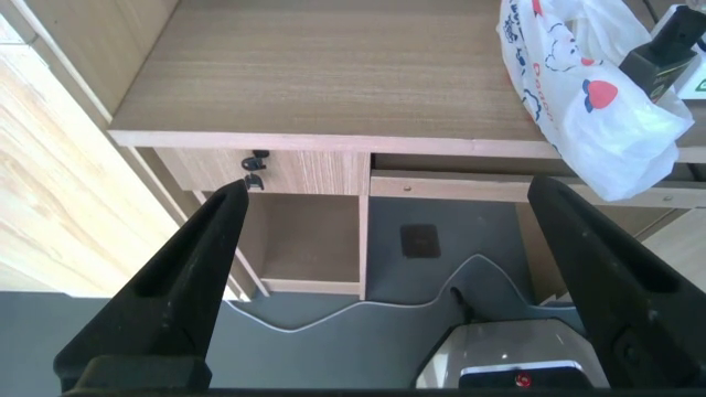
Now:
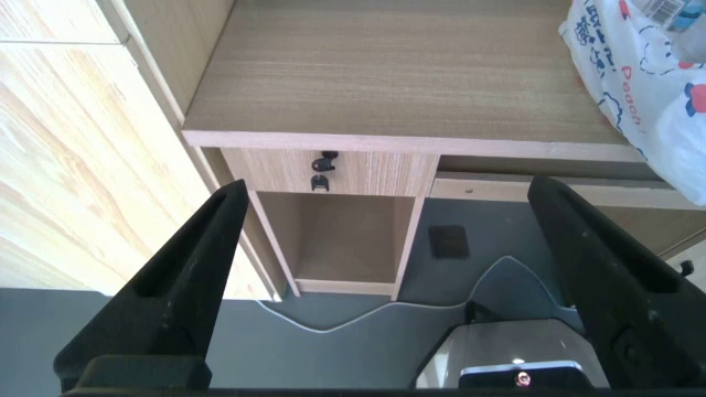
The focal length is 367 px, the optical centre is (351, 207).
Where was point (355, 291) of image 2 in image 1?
[323, 291]
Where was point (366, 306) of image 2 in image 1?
[335, 305]
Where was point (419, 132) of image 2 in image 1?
[342, 130]
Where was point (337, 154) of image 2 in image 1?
[268, 153]
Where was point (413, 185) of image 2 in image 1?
[350, 184]
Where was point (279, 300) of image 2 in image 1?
[248, 300]
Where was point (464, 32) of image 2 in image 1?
[402, 31]
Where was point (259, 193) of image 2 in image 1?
[205, 192]
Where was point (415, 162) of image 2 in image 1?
[347, 160]
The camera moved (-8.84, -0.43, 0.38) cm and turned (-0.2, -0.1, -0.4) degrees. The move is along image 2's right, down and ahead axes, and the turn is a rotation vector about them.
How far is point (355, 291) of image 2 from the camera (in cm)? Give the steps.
Same point in image 1: (323, 291)
Lens distortion: small
Corrected for the turn = (323, 291) rotated by (0.2, 0.1, 0.4) degrees = (323, 289)
Disparity in x = 323 - 355 = -32 px
Pixels from centre = 323 - 351 = -28 px
Depth = (focal length · move right - pixels from centre · move ahead) / disparity = (367 · (-8.84) - (-28) · 0.38) / (-32) = (-3244.28 - (-10.64)) / (-32) = -3233.64 / (-32) = 101.1 cm
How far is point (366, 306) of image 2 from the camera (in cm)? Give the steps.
Same point in image 1: (335, 305)
Lens distortion: small
Corrected for the turn = (335, 305) rotated by (0.2, 0.1, 0.4) degrees = (335, 304)
Disparity in x = 335 - 366 = -31 px
Pixels from centre = 335 - 351 = -16 px
Depth = (focal length · move right - pixels from centre · move ahead) / disparity = (367 · (-8.84) - (-16) · 0.38) / (-31) = (-3244.28 - (-6.08)) / (-31) = -3238.2 / (-31) = 104.5 cm
